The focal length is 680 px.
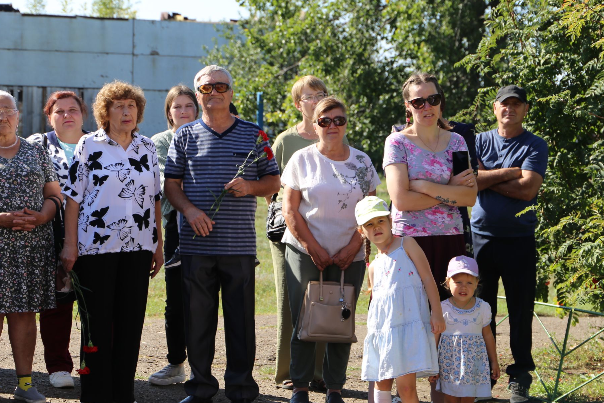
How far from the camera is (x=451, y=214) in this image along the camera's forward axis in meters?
4.34

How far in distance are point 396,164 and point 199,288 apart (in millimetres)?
1539

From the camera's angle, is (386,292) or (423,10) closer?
(386,292)

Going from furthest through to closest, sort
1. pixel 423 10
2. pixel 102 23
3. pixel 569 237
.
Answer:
1. pixel 102 23
2. pixel 423 10
3. pixel 569 237

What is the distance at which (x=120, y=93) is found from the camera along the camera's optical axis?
4533 mm

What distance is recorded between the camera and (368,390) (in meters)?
4.51

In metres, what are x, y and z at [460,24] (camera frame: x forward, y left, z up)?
(14.69, -3.44, 3.84)

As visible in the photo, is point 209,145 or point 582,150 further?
point 582,150

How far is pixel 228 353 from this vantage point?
4608 millimetres

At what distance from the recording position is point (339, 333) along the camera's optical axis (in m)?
4.50

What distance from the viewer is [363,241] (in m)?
4.62

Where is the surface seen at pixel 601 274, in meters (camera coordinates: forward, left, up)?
(5.37, -2.37, -0.58)

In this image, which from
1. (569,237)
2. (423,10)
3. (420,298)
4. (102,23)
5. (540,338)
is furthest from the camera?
(102,23)

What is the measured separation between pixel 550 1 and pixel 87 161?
435 cm

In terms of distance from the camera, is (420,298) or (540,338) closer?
(420,298)

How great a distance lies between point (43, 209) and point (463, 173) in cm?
277

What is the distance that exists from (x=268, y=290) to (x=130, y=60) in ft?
72.8

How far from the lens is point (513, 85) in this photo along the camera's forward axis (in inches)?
205

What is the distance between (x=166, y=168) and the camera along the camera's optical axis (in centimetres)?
457

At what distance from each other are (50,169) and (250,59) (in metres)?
16.8

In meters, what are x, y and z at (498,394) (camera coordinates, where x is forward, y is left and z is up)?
(5.33, -1.55, -1.51)

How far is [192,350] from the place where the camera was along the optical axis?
178 inches

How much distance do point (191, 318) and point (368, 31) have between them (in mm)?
12578
